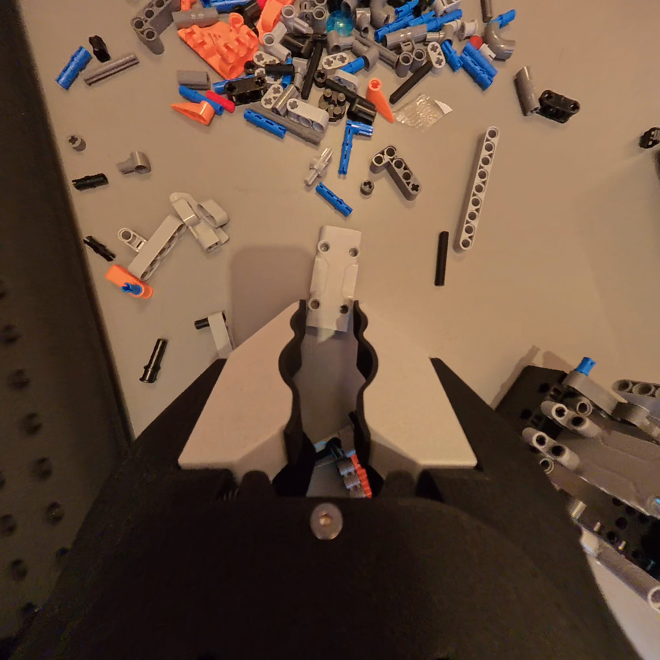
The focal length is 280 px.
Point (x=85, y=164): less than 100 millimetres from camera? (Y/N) N
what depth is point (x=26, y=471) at I'd estimate 131 millimetres.
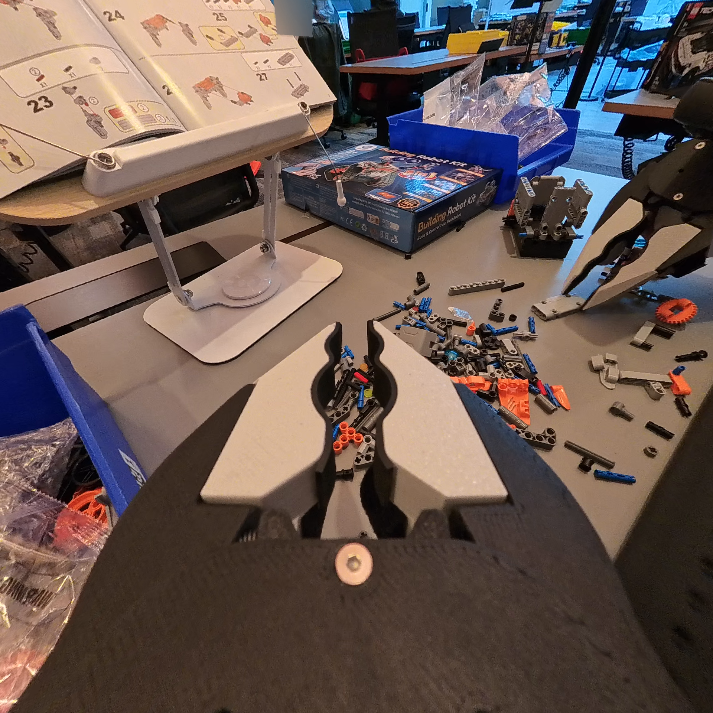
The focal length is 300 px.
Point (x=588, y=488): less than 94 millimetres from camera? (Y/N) N
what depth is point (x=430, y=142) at I'd estimate 555 millimetres.
